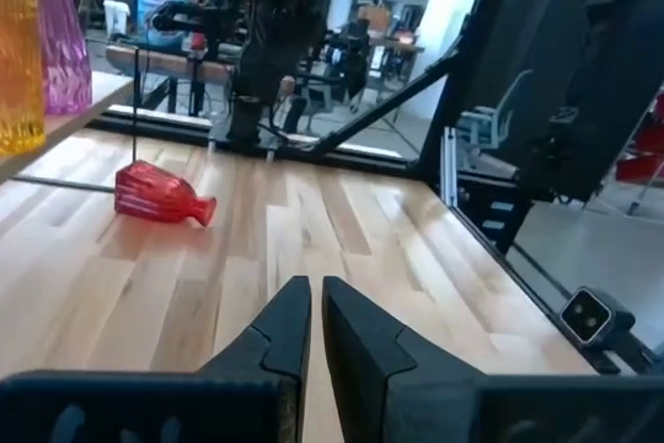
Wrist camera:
Question: Moving at the same steady speed straight from the camera, which could the gripper reach last, the pink vase at pixel x=64, y=48 or the red vase at pixel x=156, y=197?
(A) the pink vase
(B) the red vase
Answer: B

Question: Suppose two copies of the red vase at pixel x=156, y=197 slid sideways at the same speed in opposite directions. Which way, left or right, is the one that exits the photo first going?
(A) right
(B) left
Answer: B

Question: Pulled directly away from the camera, would the red vase at pixel x=156, y=197 lead the way ahead of the pink vase at pixel x=64, y=48?
(A) no
(B) yes
Answer: B

